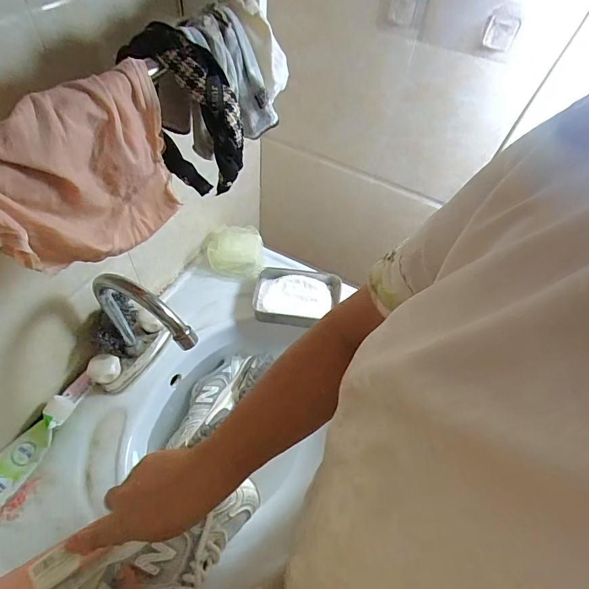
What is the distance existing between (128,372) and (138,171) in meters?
0.348

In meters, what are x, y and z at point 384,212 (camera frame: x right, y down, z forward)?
(0.173, -0.157, 0.740)

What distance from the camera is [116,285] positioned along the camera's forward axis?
0.427 m

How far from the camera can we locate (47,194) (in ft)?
0.918

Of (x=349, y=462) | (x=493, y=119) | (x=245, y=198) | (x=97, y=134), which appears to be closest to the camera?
(x=349, y=462)

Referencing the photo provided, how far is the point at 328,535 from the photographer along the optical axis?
0.213 m

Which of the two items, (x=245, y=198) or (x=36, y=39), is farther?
(x=245, y=198)

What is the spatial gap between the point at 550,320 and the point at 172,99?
1.245ft

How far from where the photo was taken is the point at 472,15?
459mm

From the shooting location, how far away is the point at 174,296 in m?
0.665

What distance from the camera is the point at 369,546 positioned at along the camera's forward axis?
0.176m

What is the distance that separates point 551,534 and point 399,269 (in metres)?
0.188

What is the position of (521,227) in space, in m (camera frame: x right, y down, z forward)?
(0.108, -0.032, 0.184)

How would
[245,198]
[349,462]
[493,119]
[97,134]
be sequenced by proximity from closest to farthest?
[349,462] < [97,134] < [493,119] < [245,198]

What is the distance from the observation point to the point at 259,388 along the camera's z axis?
0.351 meters

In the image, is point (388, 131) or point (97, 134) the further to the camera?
point (388, 131)

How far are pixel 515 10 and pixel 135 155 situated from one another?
45.0 centimetres

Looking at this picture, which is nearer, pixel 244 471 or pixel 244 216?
pixel 244 471

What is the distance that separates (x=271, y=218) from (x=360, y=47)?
1.266 ft

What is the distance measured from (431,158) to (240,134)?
36.3cm

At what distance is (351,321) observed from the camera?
35.5 centimetres

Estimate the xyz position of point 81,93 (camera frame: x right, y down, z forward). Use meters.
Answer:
(-0.155, -0.147, 0.283)

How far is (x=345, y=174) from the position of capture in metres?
0.719
